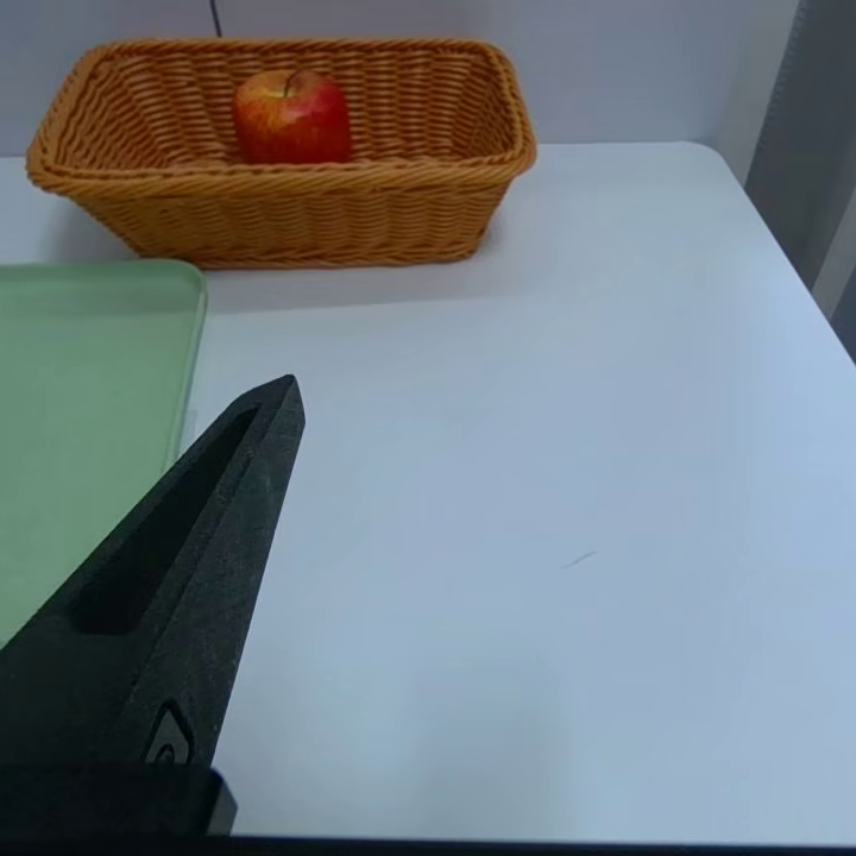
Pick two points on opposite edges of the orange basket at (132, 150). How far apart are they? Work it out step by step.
Actual span ≈ 29.1 cm
Edge pixels: (27, 153), (535, 153)
Span in the image = 535 − 27 = 508 px
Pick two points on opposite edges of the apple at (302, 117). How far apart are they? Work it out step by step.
Actual span ≈ 7.3 cm
Edge pixels: (233, 117), (347, 117)
Span in the image = 347 − 233 = 114 px
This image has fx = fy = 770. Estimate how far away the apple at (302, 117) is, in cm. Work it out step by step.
Distance = focal length × actual span / span in the image = 770 × 7.3 / 114 = 49.3 cm
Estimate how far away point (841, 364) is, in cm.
48.6
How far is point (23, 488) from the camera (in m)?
0.384
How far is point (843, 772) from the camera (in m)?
0.316
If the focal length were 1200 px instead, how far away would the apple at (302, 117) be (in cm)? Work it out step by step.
Distance = focal length × actual span / span in the image = 1200 × 7.3 / 114 = 76.8 cm
